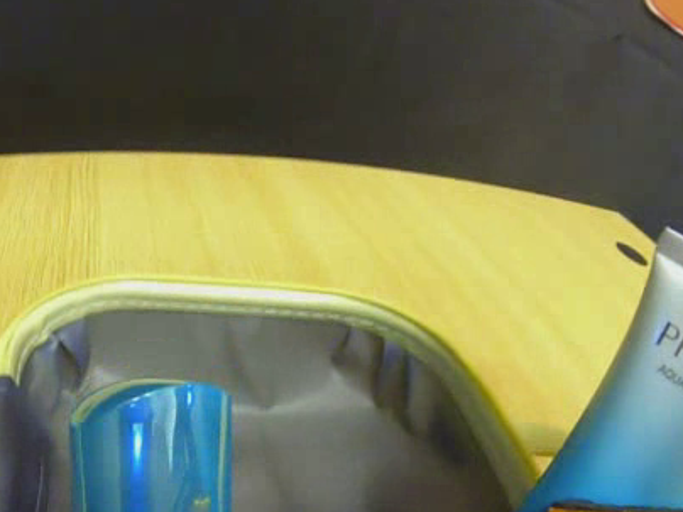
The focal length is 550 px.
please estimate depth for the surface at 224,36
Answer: 47.8 cm
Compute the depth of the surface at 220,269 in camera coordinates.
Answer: 41.9 cm
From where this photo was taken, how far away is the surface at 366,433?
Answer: 27.7 cm
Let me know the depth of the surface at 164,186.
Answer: 51.7 cm
